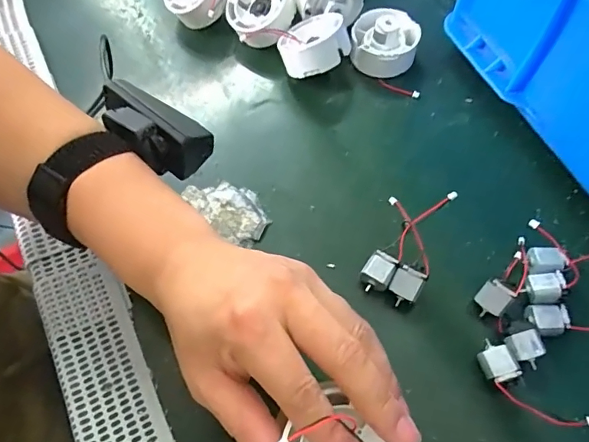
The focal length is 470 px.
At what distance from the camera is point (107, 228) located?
0.795ft

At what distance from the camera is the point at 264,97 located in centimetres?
40.6

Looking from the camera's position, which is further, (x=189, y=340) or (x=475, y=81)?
(x=475, y=81)

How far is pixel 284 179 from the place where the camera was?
0.366 meters

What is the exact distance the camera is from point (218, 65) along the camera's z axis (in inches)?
16.99

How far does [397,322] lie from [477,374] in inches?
2.22

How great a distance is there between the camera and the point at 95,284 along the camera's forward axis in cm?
30.8

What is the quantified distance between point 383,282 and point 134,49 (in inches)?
12.04

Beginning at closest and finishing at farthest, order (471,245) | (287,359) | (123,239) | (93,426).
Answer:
(287,359) < (123,239) < (93,426) < (471,245)

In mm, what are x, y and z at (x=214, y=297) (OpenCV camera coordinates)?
(-33, 32, 194)

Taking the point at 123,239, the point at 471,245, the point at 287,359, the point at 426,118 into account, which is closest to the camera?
the point at 287,359

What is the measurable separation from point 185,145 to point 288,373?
0.510 feet

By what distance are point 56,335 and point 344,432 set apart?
199mm

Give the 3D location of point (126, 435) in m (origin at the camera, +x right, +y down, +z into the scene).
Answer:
(-0.097, 0.123, 0.261)

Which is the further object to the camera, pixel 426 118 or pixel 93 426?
pixel 426 118

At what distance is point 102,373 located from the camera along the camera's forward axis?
0.918 feet

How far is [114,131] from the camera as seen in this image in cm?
27.8

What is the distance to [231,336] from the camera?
0.601 feet

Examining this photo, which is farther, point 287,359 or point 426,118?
point 426,118

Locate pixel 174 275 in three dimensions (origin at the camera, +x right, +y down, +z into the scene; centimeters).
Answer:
(-5.7, 2.6, 22.1)

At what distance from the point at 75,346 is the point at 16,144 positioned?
12.4 centimetres

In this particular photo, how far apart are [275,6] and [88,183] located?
244 millimetres

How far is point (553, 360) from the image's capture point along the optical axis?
28.2 cm
